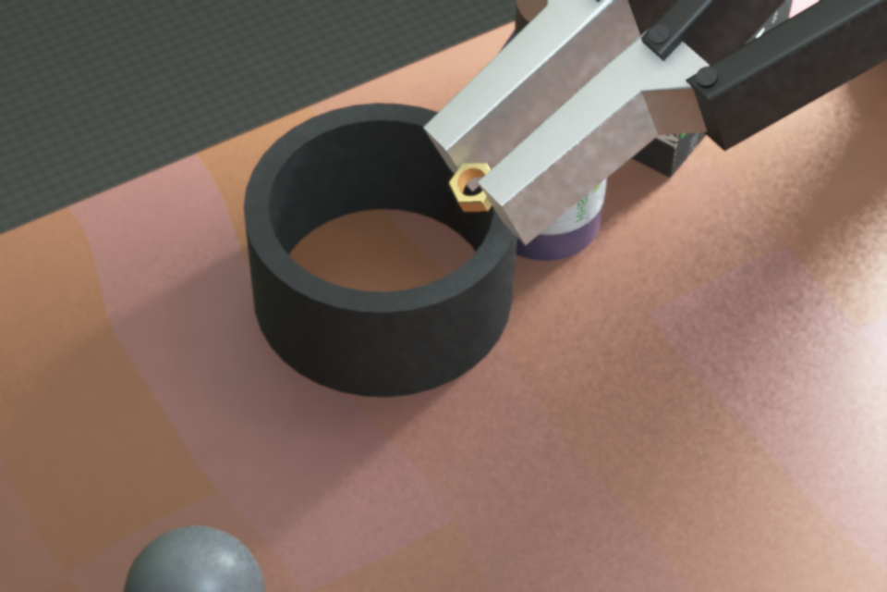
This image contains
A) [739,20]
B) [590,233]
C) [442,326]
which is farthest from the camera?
[590,233]

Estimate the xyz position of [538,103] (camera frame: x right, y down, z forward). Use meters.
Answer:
(0.021, -0.043, 0.410)

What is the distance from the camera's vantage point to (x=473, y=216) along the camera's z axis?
649 millimetres

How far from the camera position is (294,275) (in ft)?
1.943

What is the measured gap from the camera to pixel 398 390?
619 mm

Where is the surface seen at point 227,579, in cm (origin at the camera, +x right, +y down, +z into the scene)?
(-6.3, 8.3, 53.4)

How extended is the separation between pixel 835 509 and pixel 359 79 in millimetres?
1166

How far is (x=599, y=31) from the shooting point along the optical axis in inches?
15.96

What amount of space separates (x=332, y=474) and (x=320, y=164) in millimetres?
113

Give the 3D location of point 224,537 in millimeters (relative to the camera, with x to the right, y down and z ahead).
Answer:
(-66, 72, 545)

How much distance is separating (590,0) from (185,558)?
0.222 metres

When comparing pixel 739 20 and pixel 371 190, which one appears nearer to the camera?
pixel 739 20

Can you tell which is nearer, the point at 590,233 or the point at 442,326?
the point at 442,326

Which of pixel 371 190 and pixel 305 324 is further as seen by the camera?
pixel 371 190

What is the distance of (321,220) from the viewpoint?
2.184ft

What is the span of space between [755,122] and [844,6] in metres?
0.033

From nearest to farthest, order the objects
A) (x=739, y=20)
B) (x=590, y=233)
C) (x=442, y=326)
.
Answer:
(x=739, y=20), (x=442, y=326), (x=590, y=233)

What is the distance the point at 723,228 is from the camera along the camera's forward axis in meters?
0.670

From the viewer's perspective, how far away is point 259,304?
624 mm

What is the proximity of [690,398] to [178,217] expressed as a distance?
0.198 meters

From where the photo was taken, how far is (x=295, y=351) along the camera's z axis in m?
0.617

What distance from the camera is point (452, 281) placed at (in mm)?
591

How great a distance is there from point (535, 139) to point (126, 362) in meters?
0.275
